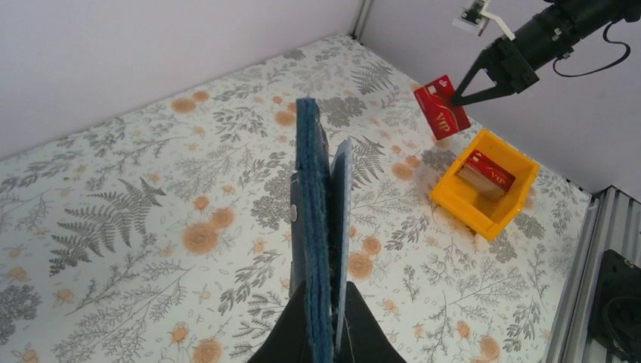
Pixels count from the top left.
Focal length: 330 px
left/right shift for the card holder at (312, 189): Left by 0.4 centimetres
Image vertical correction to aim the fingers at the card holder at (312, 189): Up
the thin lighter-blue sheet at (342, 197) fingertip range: 3.9 centimetres
